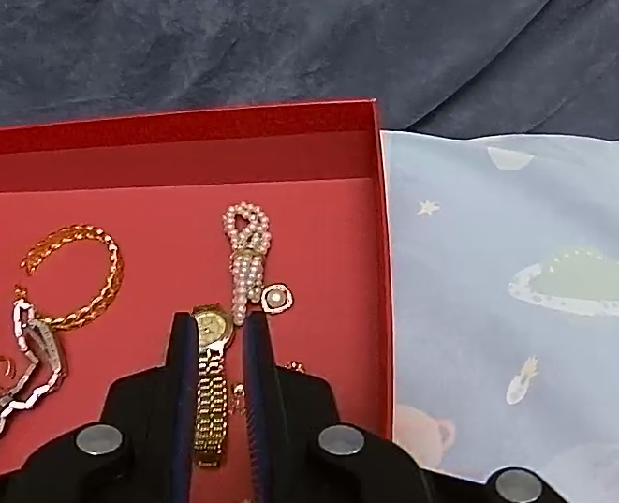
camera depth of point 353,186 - 0.289 metres
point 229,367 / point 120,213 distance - 0.113 metres
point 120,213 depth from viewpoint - 0.293 metres
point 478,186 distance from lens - 0.274 metres
